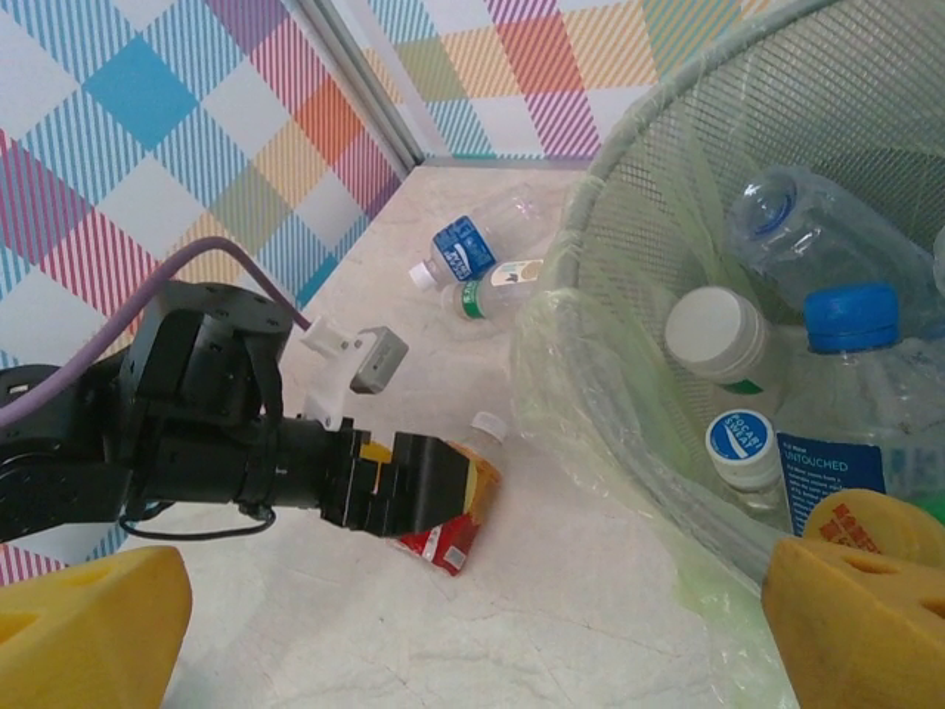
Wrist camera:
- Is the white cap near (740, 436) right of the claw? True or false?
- true
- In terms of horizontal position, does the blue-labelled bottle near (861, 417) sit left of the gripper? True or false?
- false
